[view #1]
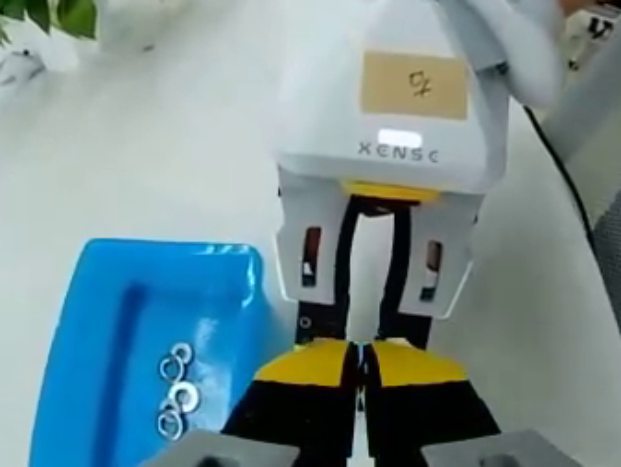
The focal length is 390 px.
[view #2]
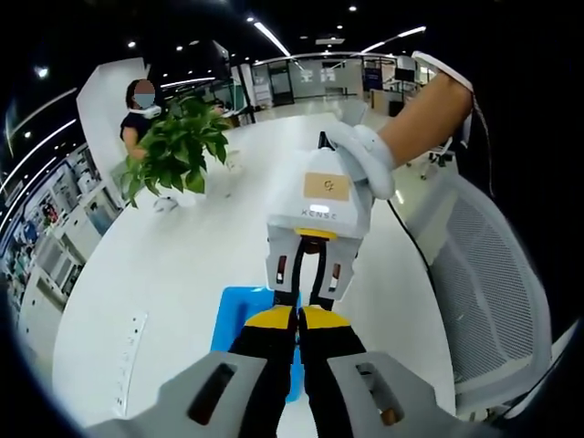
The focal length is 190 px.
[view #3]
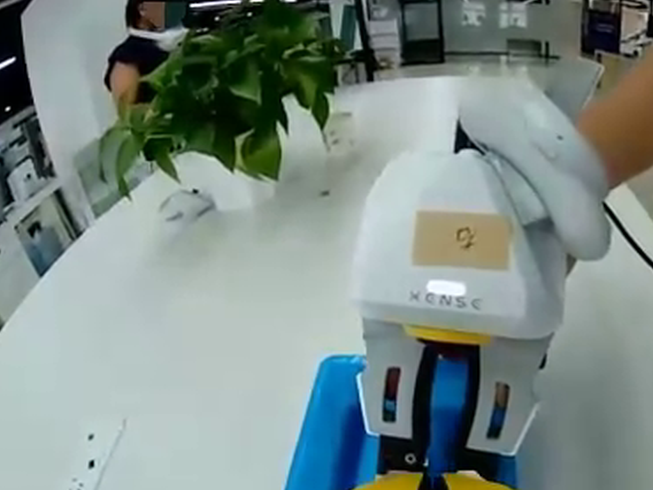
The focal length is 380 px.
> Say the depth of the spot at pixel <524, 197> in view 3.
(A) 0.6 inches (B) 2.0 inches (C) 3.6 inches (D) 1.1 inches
C
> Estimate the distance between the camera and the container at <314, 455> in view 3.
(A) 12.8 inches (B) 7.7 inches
B
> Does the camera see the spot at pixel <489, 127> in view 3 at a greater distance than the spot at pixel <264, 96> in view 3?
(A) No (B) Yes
A
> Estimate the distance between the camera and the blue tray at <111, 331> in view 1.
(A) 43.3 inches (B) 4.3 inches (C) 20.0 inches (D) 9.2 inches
D
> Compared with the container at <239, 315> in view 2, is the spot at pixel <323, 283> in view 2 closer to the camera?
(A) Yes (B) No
A
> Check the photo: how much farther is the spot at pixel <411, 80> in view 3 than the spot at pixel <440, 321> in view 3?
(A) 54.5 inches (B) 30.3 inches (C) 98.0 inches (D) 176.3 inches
A
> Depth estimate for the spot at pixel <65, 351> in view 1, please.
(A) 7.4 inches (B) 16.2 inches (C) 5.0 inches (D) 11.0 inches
A
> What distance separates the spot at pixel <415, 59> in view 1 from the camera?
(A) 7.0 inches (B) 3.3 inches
B
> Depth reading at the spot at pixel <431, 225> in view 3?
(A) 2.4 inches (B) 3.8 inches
B
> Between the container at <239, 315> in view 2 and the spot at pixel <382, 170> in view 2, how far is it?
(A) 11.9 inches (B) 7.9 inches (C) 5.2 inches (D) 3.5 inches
A
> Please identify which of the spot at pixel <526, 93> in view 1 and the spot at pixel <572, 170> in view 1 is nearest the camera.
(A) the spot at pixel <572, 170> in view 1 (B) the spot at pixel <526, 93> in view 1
B
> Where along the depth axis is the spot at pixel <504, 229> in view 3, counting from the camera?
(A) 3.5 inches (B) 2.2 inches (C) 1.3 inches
A
